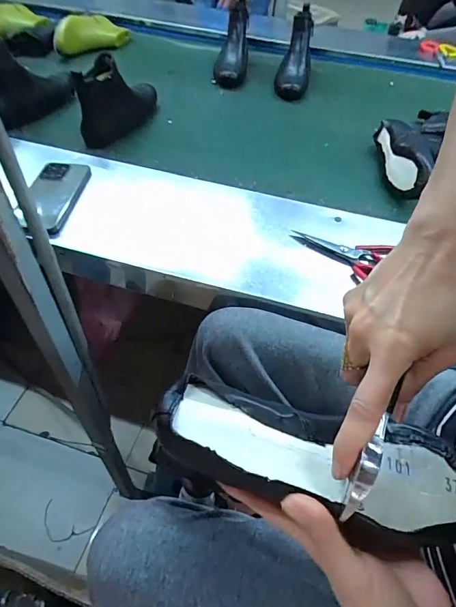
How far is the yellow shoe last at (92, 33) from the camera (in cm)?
108.6
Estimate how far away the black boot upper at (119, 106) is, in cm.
81.5
